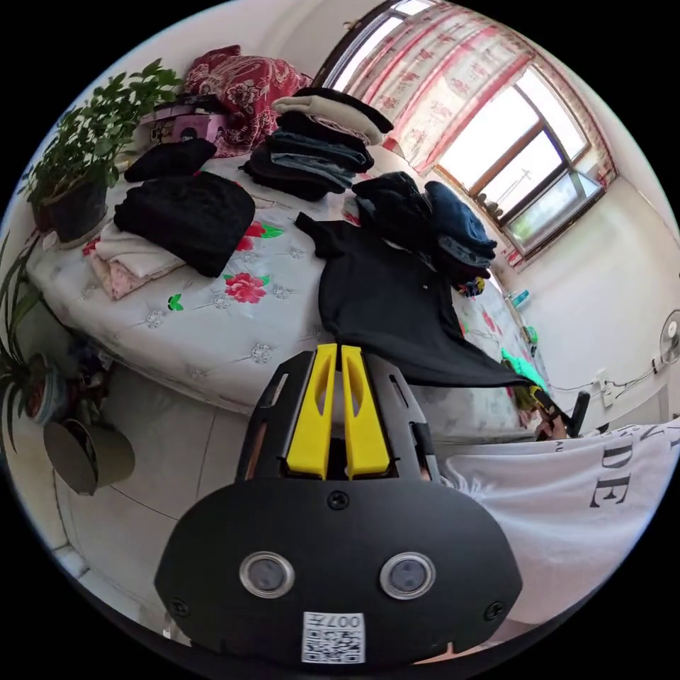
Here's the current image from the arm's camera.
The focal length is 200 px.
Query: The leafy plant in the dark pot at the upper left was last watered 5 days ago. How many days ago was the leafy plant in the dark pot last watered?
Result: It was last watered 5 days ago.
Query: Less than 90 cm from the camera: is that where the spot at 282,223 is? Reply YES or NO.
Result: YES
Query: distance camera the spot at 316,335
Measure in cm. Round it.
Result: 42 cm
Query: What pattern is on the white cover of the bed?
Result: Red flowers with green leaves
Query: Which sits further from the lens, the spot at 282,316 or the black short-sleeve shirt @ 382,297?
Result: the black short-sleeve shirt @ 382,297
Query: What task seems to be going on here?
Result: Clothes are being folded and stacked.
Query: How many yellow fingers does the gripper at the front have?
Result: The gripper has two yellow fingers.
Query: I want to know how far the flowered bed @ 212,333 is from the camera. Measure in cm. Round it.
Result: 32 cm
